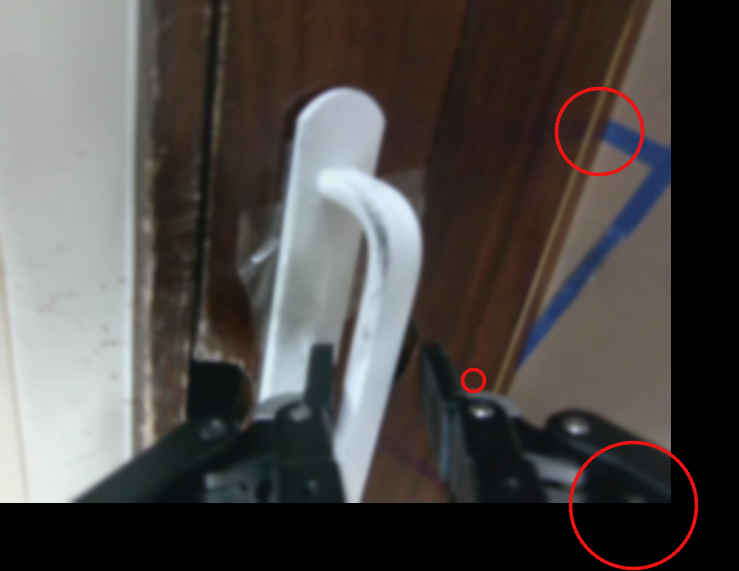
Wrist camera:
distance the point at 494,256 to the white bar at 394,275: 11 cm
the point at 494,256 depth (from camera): 21 cm
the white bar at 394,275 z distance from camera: 12 cm
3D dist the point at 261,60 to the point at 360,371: 8 cm
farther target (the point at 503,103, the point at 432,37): The point at 503,103
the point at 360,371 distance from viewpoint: 13 cm
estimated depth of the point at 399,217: 12 cm
